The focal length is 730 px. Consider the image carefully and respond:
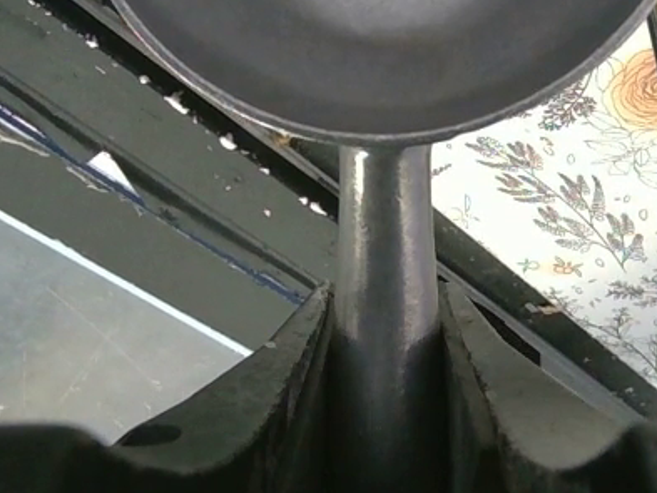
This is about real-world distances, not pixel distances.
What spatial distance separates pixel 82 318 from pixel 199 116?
7.16 inches

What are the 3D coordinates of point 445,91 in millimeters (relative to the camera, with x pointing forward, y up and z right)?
(105, 23, 17)

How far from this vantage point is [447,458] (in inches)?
4.40

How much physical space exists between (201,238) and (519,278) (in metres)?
0.156

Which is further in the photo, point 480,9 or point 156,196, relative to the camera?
point 156,196

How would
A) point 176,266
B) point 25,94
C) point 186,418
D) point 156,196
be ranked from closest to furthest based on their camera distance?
point 186,418, point 25,94, point 156,196, point 176,266

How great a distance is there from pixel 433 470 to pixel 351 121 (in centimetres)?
5.3

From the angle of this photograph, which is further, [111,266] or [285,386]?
[111,266]

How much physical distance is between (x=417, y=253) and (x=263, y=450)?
0.152ft

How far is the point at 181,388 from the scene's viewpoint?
47.7cm

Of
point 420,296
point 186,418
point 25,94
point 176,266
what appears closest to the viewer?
point 186,418

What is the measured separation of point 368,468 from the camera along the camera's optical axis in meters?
0.108

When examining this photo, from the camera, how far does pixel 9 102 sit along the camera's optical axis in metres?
0.301

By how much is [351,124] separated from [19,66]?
22.8cm

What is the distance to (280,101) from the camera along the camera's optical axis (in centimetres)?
10.2

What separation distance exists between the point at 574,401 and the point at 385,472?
1.39 inches

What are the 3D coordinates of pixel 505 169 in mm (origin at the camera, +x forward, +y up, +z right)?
(292, 32, 73)

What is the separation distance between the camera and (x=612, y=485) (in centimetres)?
4.0

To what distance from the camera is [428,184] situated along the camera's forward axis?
111 mm

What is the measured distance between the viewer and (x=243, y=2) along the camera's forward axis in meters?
0.112

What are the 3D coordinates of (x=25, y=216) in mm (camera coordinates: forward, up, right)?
(354, 15, -142)

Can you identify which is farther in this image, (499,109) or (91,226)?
(91,226)

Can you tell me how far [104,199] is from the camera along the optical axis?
0.336 metres
